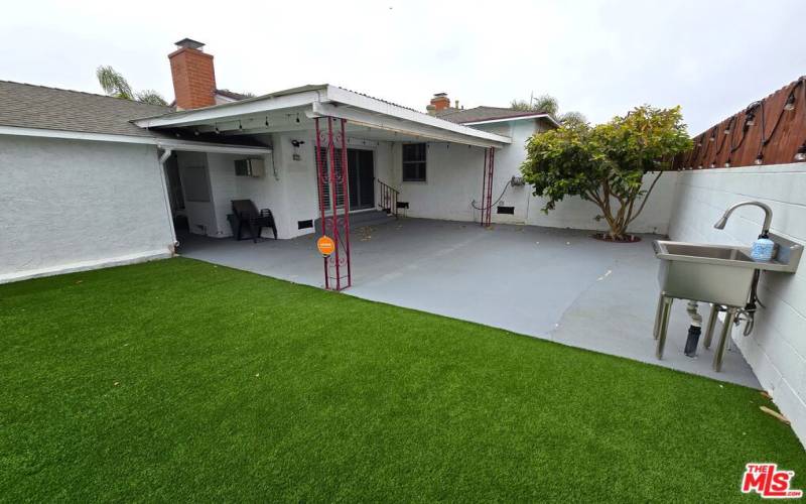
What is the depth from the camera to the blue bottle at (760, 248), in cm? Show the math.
Edges: (762, 234), (762, 261)
Real size across the view ~ 17.6 cm
Apparent size = 261 - 234 = 27 px
Focal length ~ 330 px
Distance from the camera = focal length * real size / apparent size = 330 * 17.6 / 27 = 215.1 cm
